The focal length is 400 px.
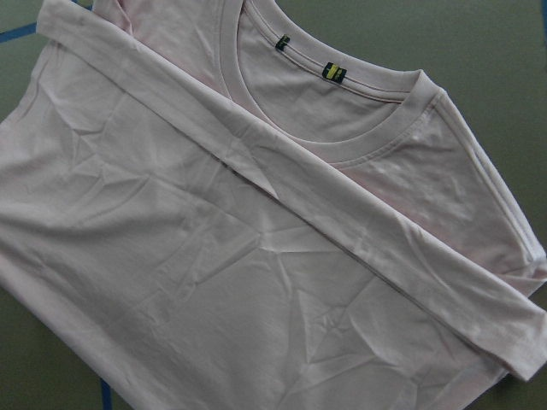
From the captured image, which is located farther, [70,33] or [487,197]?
[70,33]

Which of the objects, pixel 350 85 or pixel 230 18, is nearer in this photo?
pixel 350 85

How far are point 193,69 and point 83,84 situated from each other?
115mm

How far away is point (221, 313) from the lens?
33.0 centimetres

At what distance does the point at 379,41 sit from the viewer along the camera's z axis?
0.303 meters

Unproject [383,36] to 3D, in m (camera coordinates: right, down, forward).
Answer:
(0.083, -0.128, 0.302)

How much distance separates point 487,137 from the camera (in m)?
0.282

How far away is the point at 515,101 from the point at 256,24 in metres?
0.206

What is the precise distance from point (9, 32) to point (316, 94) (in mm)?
325

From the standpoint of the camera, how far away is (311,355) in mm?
311

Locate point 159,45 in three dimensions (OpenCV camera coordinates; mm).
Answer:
(-102, -140, 350)

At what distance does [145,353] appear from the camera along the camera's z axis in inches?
13.66

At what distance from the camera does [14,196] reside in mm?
390

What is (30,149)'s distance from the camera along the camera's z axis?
0.390m

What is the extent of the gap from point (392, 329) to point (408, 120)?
0.156m

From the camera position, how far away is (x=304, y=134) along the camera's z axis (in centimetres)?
31.6

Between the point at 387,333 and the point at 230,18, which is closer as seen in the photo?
the point at 387,333

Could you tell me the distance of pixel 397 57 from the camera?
0.981 ft

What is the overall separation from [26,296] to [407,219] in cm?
35.6

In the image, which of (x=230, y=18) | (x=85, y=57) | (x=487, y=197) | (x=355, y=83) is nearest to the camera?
(x=487, y=197)

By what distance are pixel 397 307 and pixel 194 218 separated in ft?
0.588

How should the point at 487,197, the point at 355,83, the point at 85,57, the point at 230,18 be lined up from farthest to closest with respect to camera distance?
the point at 85,57
the point at 230,18
the point at 355,83
the point at 487,197

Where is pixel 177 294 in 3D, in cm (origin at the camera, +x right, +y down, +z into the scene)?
(-8.4, 7.8, 34.2)
